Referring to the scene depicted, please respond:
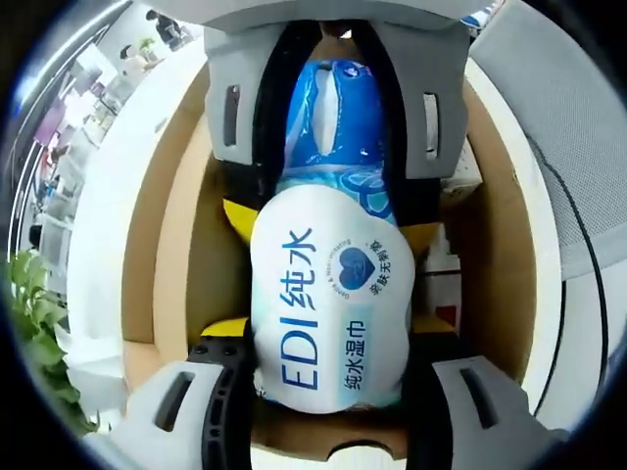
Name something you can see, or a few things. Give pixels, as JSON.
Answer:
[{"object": "white table", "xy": [108, 206]}, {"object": "black cable", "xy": [586, 236]}, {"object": "open brown cardboard shoe box", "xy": [176, 225]}]

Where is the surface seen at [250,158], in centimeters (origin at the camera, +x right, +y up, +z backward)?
(-3.1, 2.9, -8.1)

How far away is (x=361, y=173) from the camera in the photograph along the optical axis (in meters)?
0.099

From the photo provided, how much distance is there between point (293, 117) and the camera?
0.131m

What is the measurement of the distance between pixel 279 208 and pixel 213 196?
0.119ft

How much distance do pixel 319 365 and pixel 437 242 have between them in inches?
4.12

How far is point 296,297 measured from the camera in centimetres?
8.3

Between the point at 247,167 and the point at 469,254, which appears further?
the point at 469,254

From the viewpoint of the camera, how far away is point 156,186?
0.177 meters

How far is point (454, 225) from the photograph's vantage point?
12.7 centimetres

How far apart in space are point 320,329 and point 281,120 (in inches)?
3.61

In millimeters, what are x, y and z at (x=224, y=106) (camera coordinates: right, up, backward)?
(-40, 50, -68)

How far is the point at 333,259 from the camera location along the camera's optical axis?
0.270 feet

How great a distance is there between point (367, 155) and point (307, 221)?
0.197ft

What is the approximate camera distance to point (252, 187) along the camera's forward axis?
91 mm

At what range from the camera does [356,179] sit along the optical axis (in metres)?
0.097

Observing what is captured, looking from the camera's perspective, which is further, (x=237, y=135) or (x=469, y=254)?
(x=469, y=254)

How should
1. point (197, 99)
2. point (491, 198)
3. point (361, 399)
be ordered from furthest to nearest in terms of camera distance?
point (197, 99) → point (491, 198) → point (361, 399)
